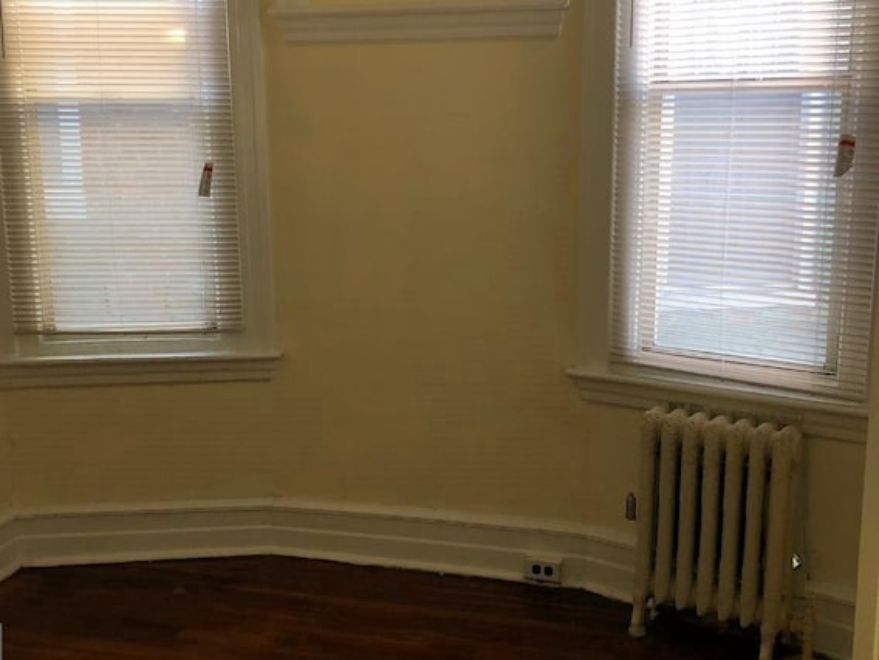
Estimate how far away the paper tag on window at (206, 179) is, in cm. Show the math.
Opposite edges: (207, 161), (204, 197)
Actual size ≈ 11.5 cm
Size in pixels = √((207 - 204)² + (197 - 161)²) = 36 px
Focal length ≈ 960 px
Distance = focal length · actual size / size in pixels = 960 · 11.5 / 36 = 306.7 cm
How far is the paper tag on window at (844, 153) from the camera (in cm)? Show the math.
Opposite edges: (848, 134), (841, 177)
Actual size ≈ 10.8 cm
Size in pixels = √((848 - 841)² + (177 - 134)²) = 44 px
Distance = focal length · actual size / size in pixels = 960 · 10.8 / 44 = 235.6 cm
